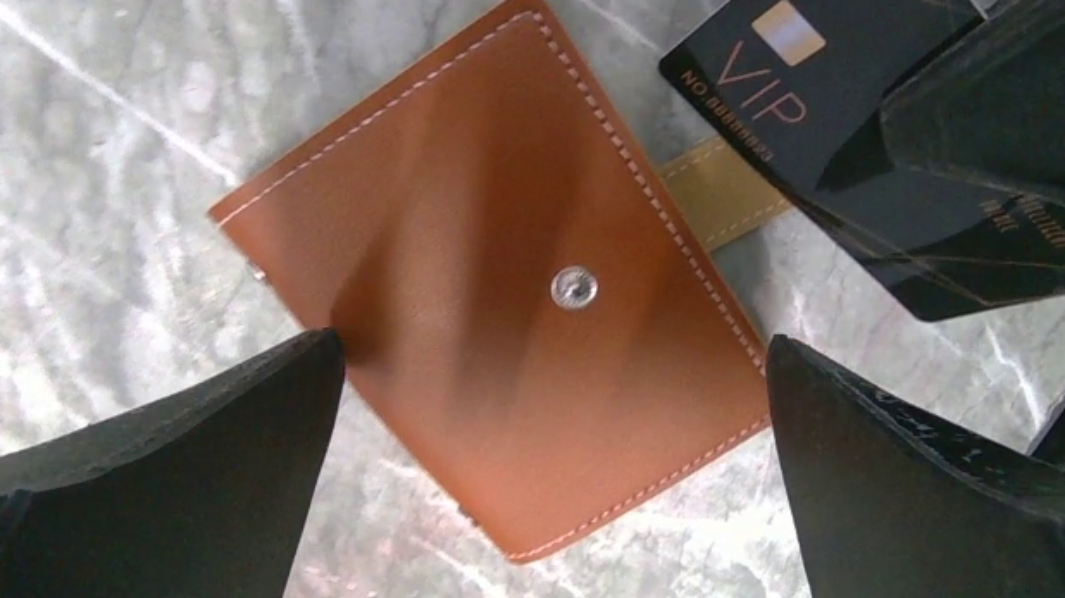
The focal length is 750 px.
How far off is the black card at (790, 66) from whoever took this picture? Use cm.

Looks like 14.6cm.

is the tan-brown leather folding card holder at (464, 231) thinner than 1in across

No.

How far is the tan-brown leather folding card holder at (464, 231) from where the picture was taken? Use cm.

14.6cm, roughly.

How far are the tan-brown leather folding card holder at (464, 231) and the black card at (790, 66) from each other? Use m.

approx 0.072m

